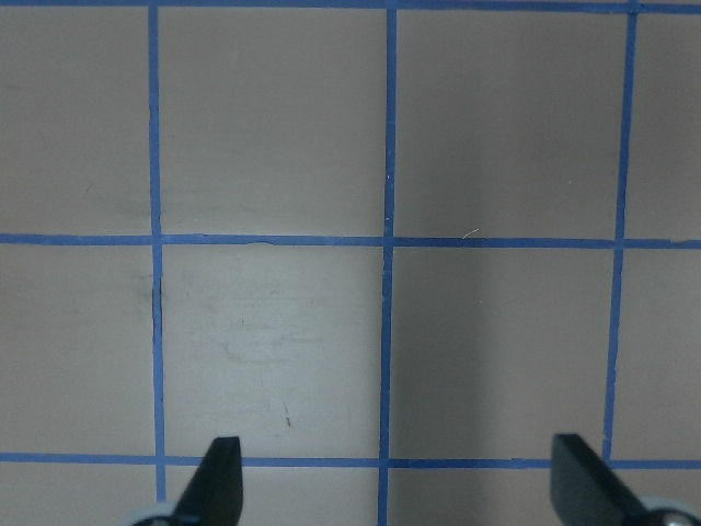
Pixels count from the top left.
camera to the point at [532, 101] distance pls
In m, please. Tell me briefly.
Answer: The point at [532, 101] sits 0.517 m from the camera.
Quick one: depth of the point at [254, 34] (m)? Answer in a sentence.
Answer: As far as I can tell, the point at [254, 34] is 0.512 m from the camera.
How far away from the viewer does the point at [507, 136] sit (m)? Answer in a sentence.
Answer: As far as I can tell, the point at [507, 136] is 0.520 m from the camera.
Please tell me the depth of the point at [432, 100] as seen from the camera. In m, please. Answer in a sentence.
Answer: The point at [432, 100] lies at roughly 0.517 m from the camera.
